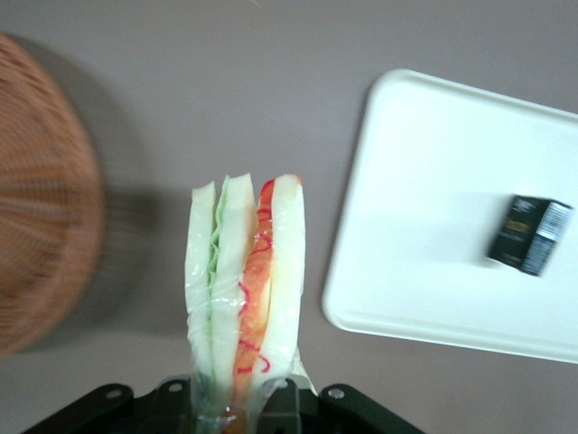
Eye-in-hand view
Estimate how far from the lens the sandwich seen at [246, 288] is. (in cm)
About 11.4 cm
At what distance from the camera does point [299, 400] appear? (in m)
About 0.104 m
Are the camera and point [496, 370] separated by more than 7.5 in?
Yes
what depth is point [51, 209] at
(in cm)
About 31.7 cm
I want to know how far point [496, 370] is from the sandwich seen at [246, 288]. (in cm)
About 41.8 cm
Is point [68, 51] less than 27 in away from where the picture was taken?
Yes
